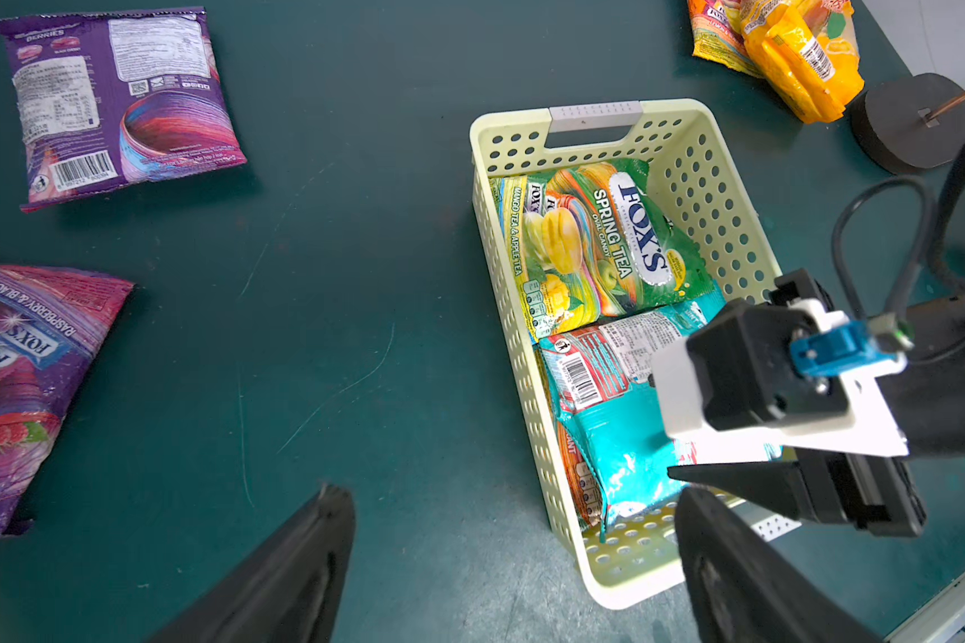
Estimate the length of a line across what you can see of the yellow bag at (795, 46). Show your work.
Physical size: about 12.6 cm
Edges: (747, 53), (855, 38)
Apparent size = sqrt((855 - 747)^2 + (53 - 38)^2) = 109 px
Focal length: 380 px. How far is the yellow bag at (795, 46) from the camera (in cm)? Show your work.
Depth = focal length * physical size / apparent size = 380 * 12.6 / 109 = 43.9 cm
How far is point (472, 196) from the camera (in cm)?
33.9
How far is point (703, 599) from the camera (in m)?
0.085
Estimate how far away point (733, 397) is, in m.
0.123
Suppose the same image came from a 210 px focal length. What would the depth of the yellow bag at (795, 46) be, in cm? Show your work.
Depth = focal length * physical size / apparent size = 210 * 12.6 / 109 = 24.3 cm
